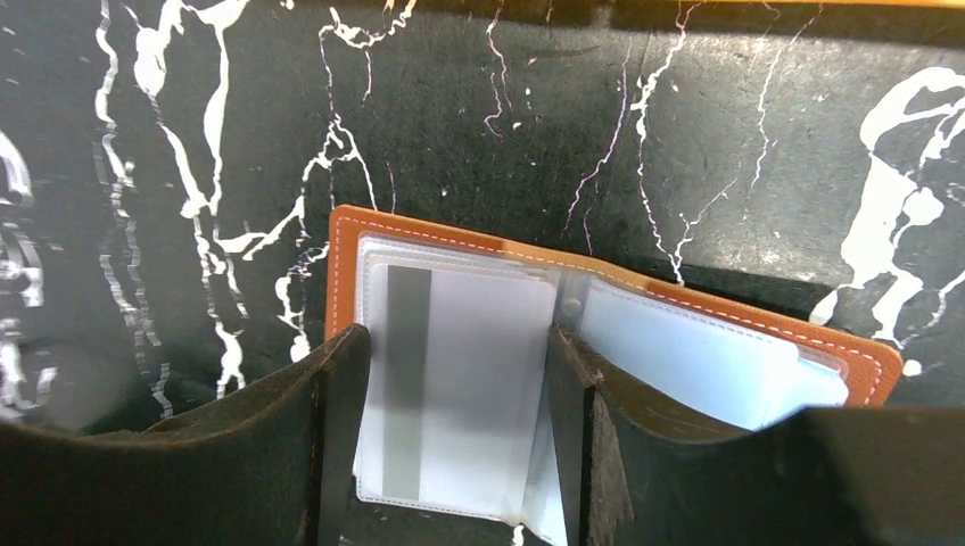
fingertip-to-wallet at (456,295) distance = 1.3 cm
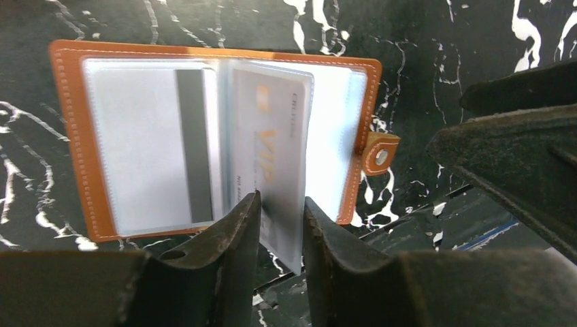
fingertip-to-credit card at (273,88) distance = 5.7 cm
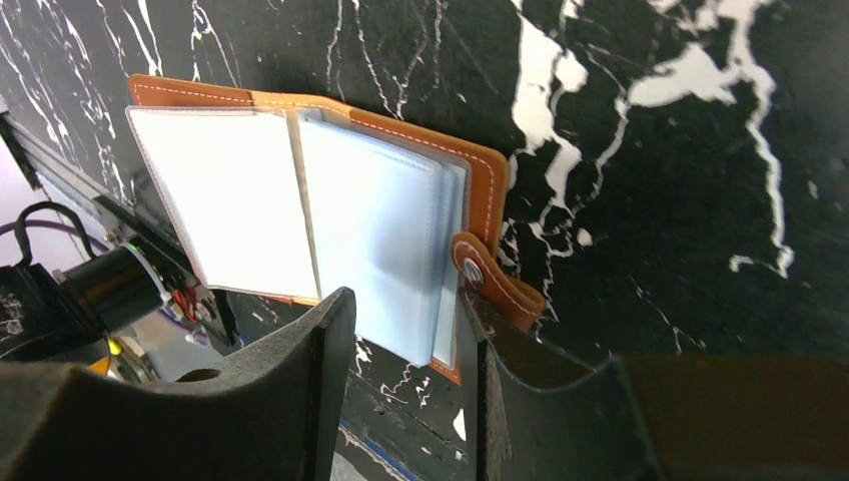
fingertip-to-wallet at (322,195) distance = 4.8 cm
